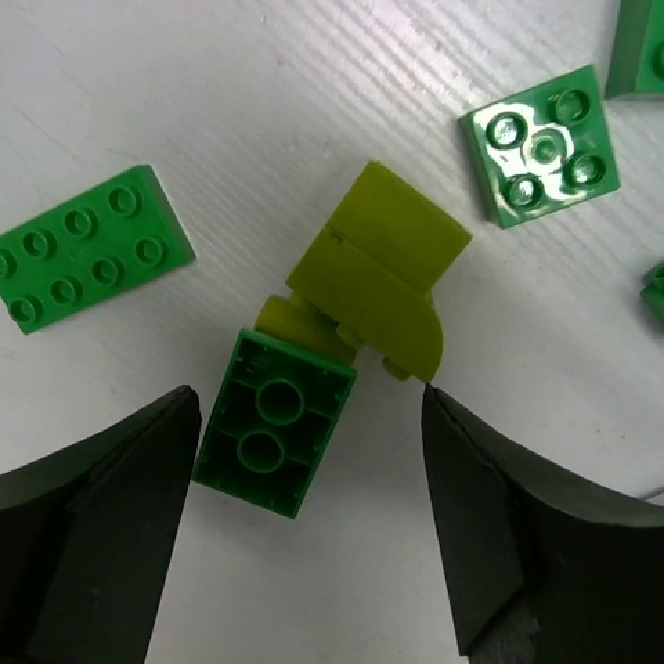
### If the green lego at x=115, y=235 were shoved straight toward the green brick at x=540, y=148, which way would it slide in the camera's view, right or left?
right

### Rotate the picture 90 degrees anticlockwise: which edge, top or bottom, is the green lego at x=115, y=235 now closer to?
bottom

